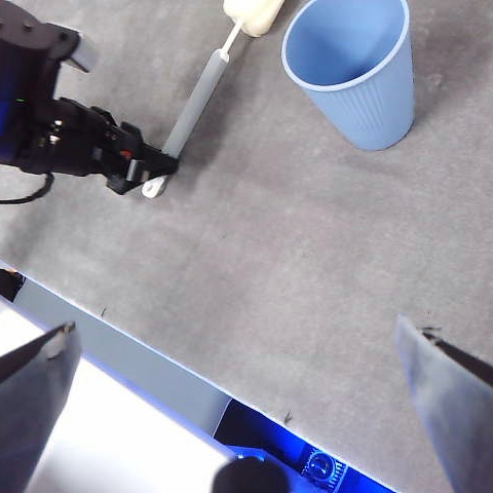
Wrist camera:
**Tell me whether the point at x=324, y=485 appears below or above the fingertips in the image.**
In the image, the point at x=324, y=485 is below the fingertips.

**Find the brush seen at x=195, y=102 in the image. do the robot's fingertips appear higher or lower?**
In the image, the robot's fingertips appear lower than the brush seen at x=195, y=102.

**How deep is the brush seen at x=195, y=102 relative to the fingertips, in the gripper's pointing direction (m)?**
Something like 0.389 m.

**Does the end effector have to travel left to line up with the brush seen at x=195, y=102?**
Yep.

